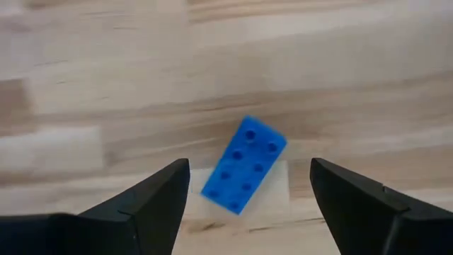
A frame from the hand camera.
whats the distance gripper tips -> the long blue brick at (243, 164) 54 mm.
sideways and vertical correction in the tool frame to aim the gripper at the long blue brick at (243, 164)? 2 mm left, 26 mm down.
